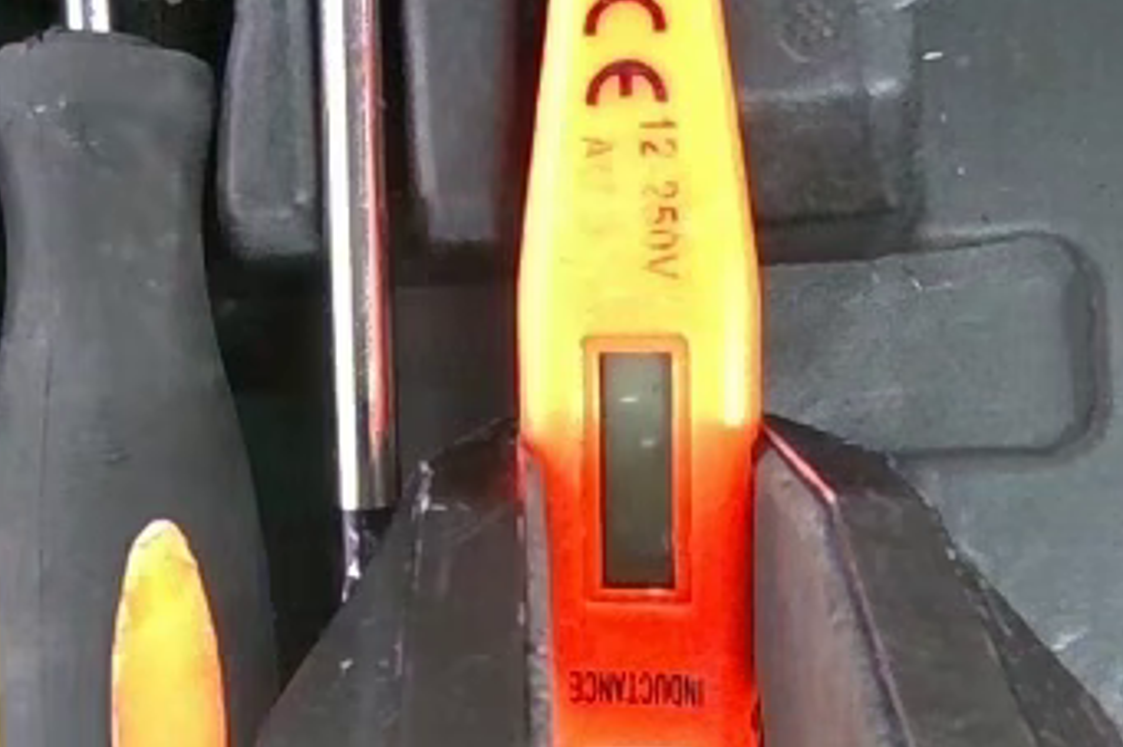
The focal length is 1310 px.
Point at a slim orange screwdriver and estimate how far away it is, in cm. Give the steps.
Position in the image: (633, 426)
Edges: (521, 334), (759, 334)
Size in pixels = 759 - 521 = 238 px
Real size ≈ 1.7 cm
Depth = focal length × real size / size in pixels = 1310 × 1.7 / 238 = 9.4 cm
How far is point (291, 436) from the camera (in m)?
0.107
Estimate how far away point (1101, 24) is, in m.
0.108
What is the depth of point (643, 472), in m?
0.092
